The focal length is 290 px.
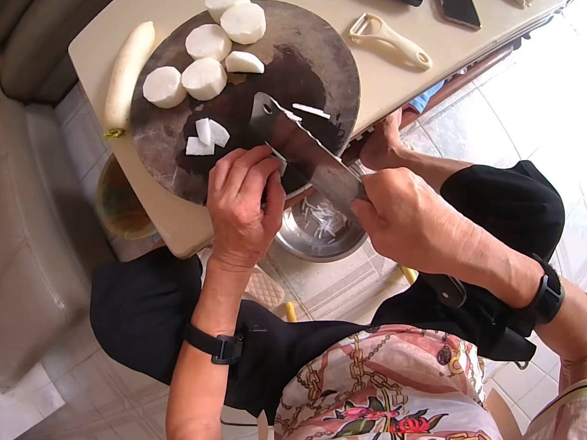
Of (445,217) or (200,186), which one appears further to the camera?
(200,186)

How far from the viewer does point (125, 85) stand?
33.3cm

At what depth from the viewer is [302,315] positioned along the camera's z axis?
825 mm

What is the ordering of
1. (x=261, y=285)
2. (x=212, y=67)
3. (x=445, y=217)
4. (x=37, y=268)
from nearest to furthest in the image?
(x=445, y=217)
(x=212, y=67)
(x=37, y=268)
(x=261, y=285)

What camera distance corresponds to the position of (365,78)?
1.134 ft

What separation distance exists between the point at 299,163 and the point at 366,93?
145mm

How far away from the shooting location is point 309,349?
1.350ft

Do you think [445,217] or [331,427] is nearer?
[445,217]

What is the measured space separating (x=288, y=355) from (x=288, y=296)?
0.43 meters

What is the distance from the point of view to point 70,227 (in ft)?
2.27

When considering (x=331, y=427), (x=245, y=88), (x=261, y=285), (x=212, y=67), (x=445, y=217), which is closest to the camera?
(x=445, y=217)

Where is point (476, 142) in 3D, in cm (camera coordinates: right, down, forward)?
(60.9, -26.5, 77.3)

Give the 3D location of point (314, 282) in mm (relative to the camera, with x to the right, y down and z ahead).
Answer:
(63, 184, 825)

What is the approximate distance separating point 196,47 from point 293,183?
0.720 ft

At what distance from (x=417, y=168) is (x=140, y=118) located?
0.50 m

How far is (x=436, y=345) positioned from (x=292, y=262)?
547mm

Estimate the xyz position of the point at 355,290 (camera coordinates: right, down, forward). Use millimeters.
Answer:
(186, 206, 816)

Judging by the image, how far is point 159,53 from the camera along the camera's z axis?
336 mm

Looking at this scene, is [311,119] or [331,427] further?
[311,119]

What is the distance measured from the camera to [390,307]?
1.532 feet

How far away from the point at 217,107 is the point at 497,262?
338 mm

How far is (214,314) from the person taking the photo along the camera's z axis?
11.66 inches

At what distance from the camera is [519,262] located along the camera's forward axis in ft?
0.54
